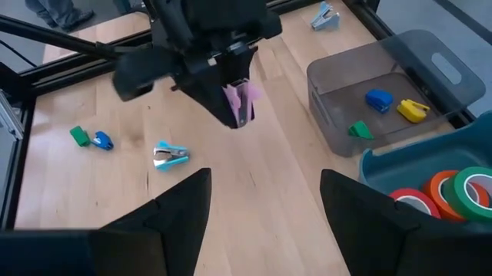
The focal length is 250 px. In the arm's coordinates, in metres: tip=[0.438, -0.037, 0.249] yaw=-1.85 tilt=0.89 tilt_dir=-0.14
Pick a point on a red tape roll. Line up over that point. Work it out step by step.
Red tape roll: at (409, 195)
Where the gripper would land: (285, 247)
Offset right in the image ≈ 0.161 m
Offset up in the image ≈ 0.056 m
Image right, in the arm's axes = (cos(yaw), sin(yaw)) = (cos(-1.85), sin(-1.85)) = (-0.276, -0.961)
Image up, in the arm's axes = (-sin(yaw), cos(yaw)) = (0.961, -0.276)
Move = offset right × image right + offset up × image up = 0.161 × (-0.276, -0.961) + 0.056 × (0.961, -0.276) = (0.009, -0.170) m
New position = tip + move = (0.438, -0.037) + (0.009, -0.170) = (0.447, -0.207) m
Distance to move = √(0.009² + (-0.170)²) = 0.170 m
Lined up before the move (within 0.02 m)? 0.170 ≥ 0.02, so no
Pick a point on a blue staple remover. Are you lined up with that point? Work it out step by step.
Blue staple remover: at (378, 96)
Where the gripper would land: (285, 247)
Offset right in the image ≈ 0.160 m
Offset up in the image ≈ 0.211 m
Image right, in the arm's axes = (cos(yaw), sin(yaw)) = (cos(-1.85), sin(-1.85)) = (-0.276, -0.961)
Image up, in the arm's axes = (-sin(yaw), cos(yaw)) = (0.961, -0.276)
Move = offset right × image right + offset up × image up = 0.160 × (-0.276, -0.961) + 0.211 × (0.961, -0.276) = (0.159, -0.212) m
New position = tip + move = (0.438, -0.037) + (0.159, -0.212) = (0.597, -0.249) m
Distance to move = √(0.159² + (-0.212)²) = 0.265 m
Lined up (within 0.02 m)? 0.265 ≥ 0.02, so no
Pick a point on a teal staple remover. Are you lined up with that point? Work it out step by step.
Teal staple remover: at (177, 152)
Where the gripper would land: (285, 247)
Offset right in the image ≈ -0.166 m
Offset up in the image ≈ 0.143 m
Image right, in the arm's axes = (cos(yaw), sin(yaw)) = (cos(-1.85), sin(-1.85)) = (-0.276, -0.961)
Image up, in the arm's axes = (-sin(yaw), cos(yaw)) = (0.961, -0.276)
Move = offset right × image right + offset up × image up = -0.166 × (-0.276, -0.961) + 0.143 × (0.961, -0.276) = (0.183, 0.120) m
New position = tip + move = (0.438, -0.037) + (0.183, 0.120) = (0.621, 0.083) m
Distance to move = √(0.183² + 0.120²) = 0.219 m
Lined up (within 0.02 m)? 0.219 ≥ 0.02, so no
